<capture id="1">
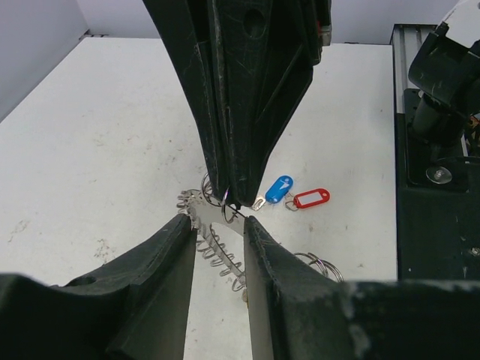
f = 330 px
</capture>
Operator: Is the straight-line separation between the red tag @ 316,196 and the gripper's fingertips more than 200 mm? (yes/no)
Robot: yes
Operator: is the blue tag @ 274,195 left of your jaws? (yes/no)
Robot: no
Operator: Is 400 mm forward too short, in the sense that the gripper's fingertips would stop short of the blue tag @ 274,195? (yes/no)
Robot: no
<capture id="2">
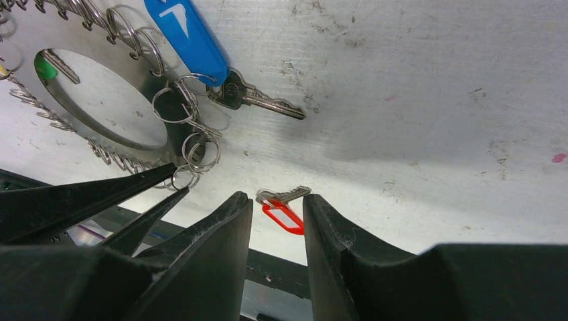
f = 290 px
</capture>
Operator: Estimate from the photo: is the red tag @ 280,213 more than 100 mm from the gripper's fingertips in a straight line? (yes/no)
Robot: no
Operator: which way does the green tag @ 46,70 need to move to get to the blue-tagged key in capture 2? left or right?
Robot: right
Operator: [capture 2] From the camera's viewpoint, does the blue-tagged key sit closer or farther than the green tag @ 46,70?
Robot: closer
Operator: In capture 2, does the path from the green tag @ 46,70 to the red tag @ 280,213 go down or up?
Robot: down
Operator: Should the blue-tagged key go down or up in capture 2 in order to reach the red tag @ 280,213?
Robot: down
